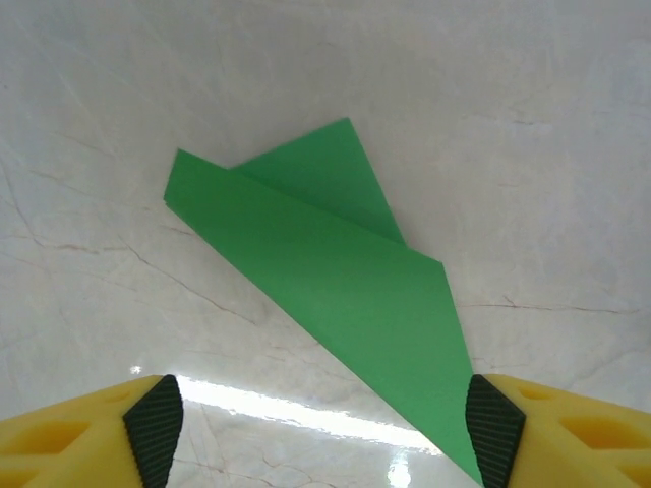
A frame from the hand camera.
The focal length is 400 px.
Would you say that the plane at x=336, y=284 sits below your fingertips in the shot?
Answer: no
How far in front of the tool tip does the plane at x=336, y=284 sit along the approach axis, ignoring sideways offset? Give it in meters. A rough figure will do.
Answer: 0.07
